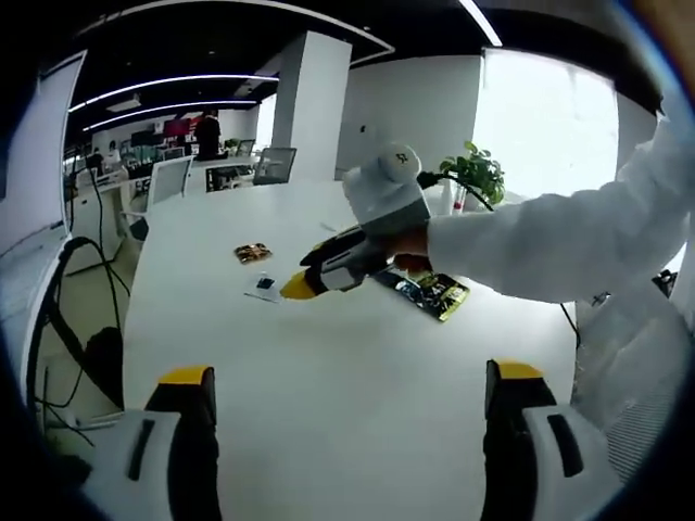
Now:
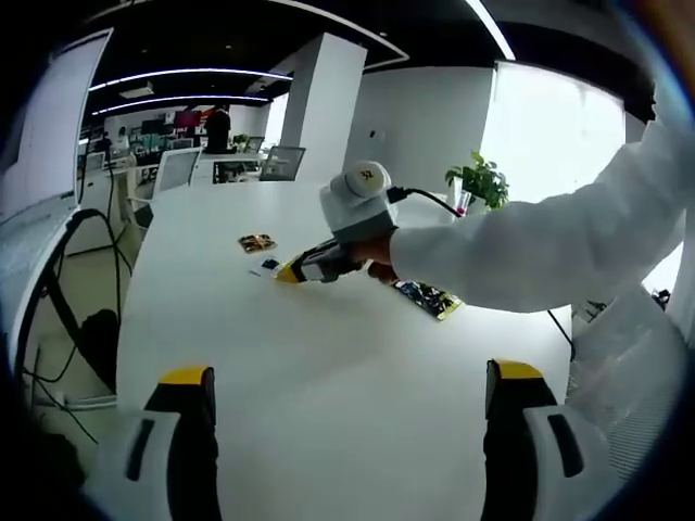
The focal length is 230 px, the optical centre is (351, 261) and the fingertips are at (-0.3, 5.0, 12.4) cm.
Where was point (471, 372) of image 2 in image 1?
[472, 373]
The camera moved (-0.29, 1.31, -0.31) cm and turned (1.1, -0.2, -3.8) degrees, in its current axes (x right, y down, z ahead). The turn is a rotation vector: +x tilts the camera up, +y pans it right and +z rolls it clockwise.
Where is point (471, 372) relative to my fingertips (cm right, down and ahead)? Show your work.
In image 1: (472, 373)
Lens distortion: too large to triangulate
Estimated depth ≈ 22.2 cm
Right of the camera ≈ 14.2 cm
Down from the camera ≈ 13.2 cm
From the fingertips = (right, down, depth) - fingertips = (14.2, 13.2, 22.2) - (-0.3, 5.0, 12.4) = (14.5, 8.2, 9.8) cm
Would closing now pinch that exact spot? no
